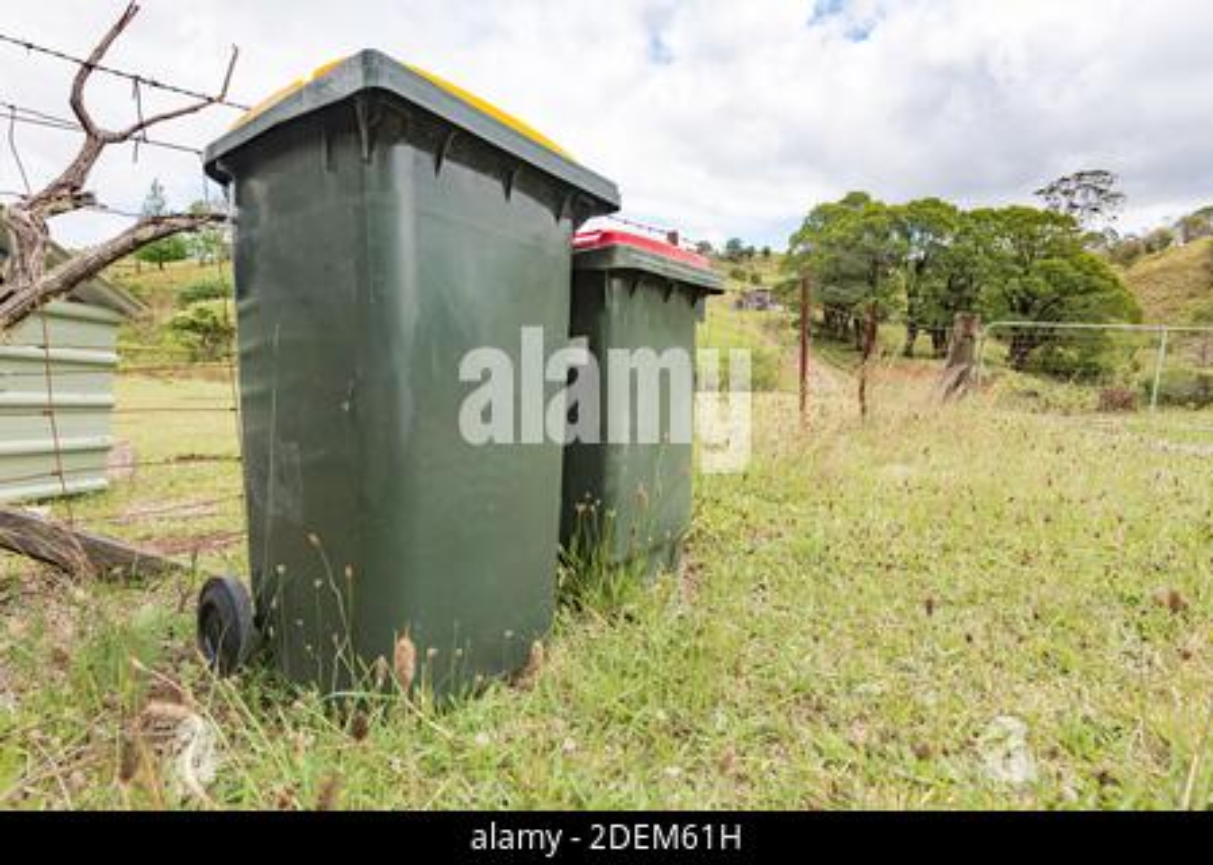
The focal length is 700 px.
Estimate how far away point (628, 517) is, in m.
2.012
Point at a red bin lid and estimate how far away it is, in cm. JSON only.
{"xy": [638, 244], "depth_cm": 194.4}
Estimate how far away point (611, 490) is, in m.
1.959
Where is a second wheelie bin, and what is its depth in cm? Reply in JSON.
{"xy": [628, 452], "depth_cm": 199.3}
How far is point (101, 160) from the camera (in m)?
2.336
